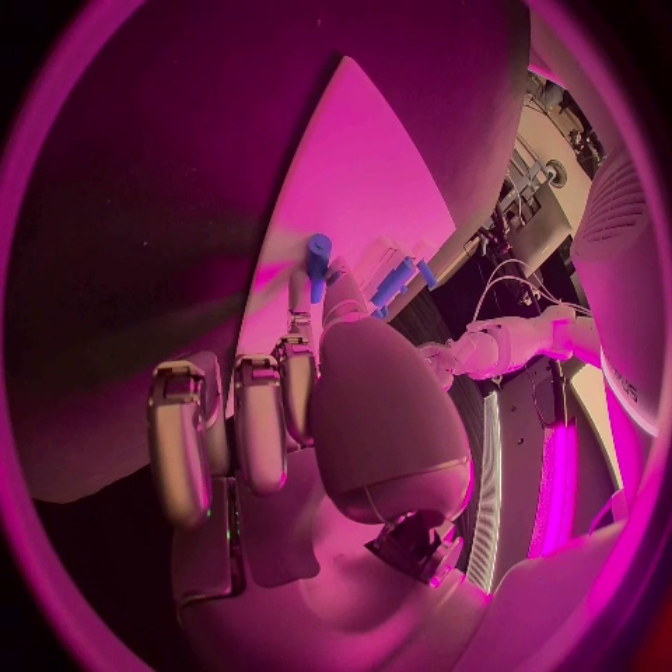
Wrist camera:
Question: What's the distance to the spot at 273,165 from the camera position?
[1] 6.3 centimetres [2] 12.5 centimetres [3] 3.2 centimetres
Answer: 1

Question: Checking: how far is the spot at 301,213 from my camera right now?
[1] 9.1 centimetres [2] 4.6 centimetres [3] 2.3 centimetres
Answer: 1

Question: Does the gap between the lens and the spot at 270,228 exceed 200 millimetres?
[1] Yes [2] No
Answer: 2

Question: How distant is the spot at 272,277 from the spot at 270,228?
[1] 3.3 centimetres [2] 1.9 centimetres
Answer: 1

